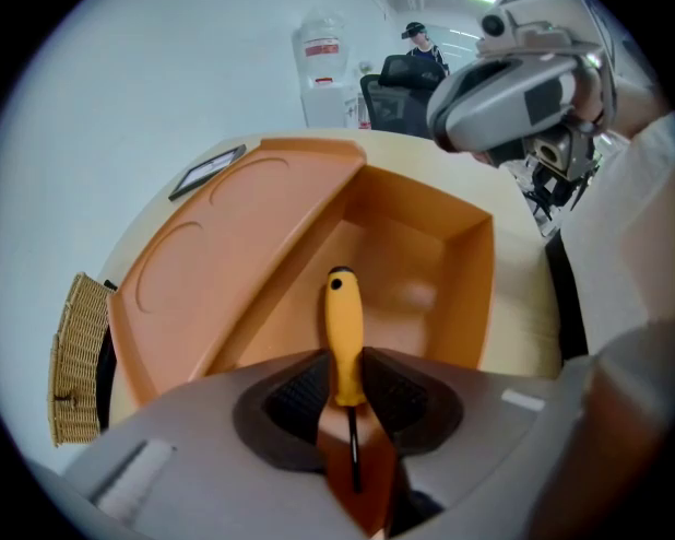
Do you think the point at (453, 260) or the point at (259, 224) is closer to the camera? The point at (259, 224).
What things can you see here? Screwdriver, orange box, wicker basket, water dispenser, office chair, table, person, grippers
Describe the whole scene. A gripper holds a yellow-handled screwdriver over an open orange box on a pale table. A wicker basket and a flat dark-framed object are near the box, and another gripper device is at the upper right. In the background are a water dispenser, a black office chair and a person wearing a headset.
